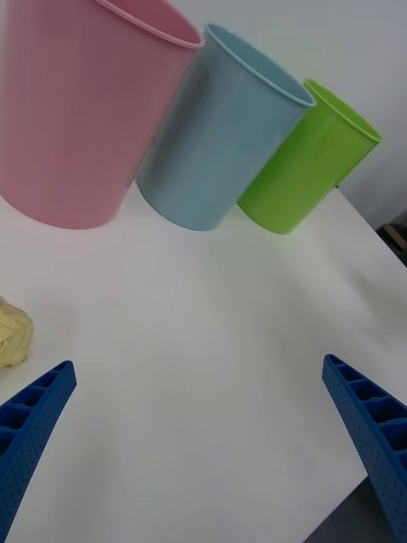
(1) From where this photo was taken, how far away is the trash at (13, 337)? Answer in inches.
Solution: around 8.6 in
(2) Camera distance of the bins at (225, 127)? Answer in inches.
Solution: around 15.4 in
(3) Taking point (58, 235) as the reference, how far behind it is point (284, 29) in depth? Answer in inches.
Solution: around 8.0 in
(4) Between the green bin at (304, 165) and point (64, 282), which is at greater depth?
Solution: the green bin at (304, 165)
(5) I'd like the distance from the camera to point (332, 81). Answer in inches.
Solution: around 27.8 in
